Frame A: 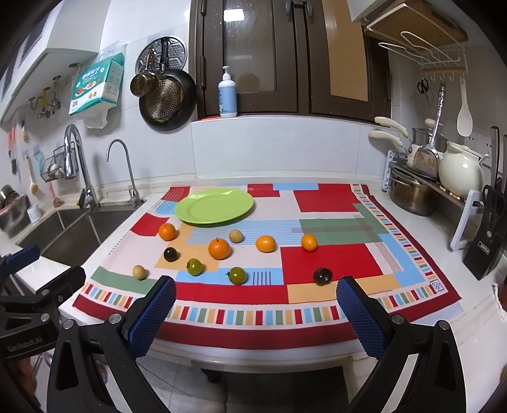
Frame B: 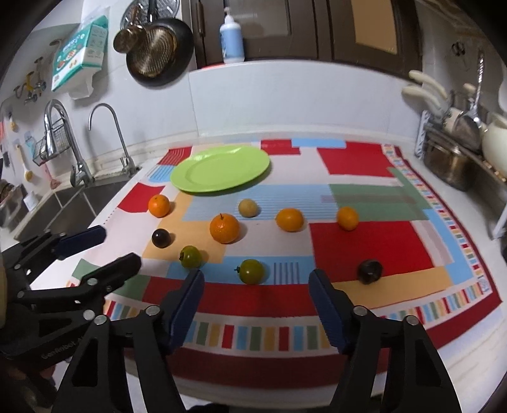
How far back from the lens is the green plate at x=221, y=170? Maybe 41.3 centimetres.
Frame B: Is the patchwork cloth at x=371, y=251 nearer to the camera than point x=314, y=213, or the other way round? The patchwork cloth at x=371, y=251 sits closer.
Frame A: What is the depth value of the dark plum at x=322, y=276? The dark plum at x=322, y=276 sits about 27.6 centimetres away.
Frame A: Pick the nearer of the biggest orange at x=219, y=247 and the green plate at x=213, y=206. The biggest orange, I think.
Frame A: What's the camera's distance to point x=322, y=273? The depth is 27.9 centimetres.
